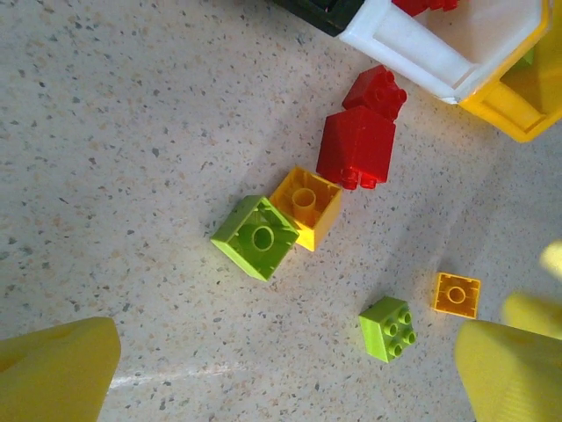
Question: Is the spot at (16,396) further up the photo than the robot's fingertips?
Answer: no

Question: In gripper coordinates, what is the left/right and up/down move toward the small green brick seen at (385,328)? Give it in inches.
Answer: right by 2.6; down by 4.0

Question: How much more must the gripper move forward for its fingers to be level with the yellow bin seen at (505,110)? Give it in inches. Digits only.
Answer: 8.7

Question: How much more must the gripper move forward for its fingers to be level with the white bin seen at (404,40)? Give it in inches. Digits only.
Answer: 6.4

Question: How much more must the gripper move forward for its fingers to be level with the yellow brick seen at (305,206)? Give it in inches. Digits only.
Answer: 4.2

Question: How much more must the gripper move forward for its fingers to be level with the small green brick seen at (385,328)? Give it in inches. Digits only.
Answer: 4.0

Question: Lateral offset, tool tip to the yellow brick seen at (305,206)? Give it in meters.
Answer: right by 0.010

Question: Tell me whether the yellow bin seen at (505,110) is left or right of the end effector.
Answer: right

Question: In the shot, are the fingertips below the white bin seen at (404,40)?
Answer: yes

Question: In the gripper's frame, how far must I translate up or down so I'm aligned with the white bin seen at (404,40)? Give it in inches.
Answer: up by 2.8

